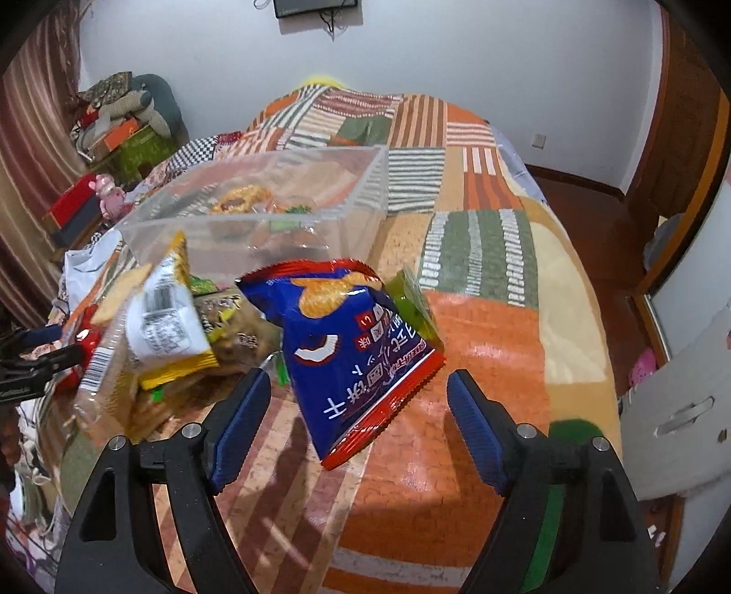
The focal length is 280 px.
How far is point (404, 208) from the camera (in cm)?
31.8
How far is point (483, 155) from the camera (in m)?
0.435
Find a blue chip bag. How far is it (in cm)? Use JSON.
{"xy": [361, 352], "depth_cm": 12.5}
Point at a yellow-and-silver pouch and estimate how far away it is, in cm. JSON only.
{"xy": [169, 320], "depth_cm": 12.5}
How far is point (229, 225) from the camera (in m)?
0.173
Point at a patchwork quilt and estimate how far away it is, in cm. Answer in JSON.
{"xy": [480, 256], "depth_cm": 21.3}
